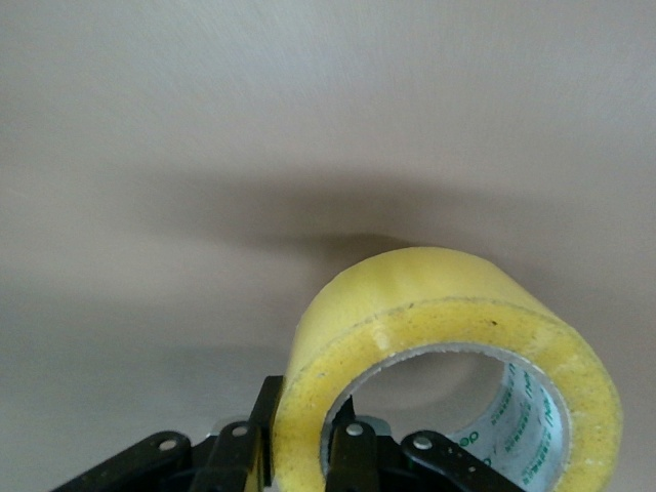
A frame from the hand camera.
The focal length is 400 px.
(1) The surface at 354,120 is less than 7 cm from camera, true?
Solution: no
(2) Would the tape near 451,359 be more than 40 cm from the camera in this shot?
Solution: no
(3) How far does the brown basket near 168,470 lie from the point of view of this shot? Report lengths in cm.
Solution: not in the image
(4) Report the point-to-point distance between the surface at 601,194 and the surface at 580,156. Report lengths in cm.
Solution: approx. 2 cm
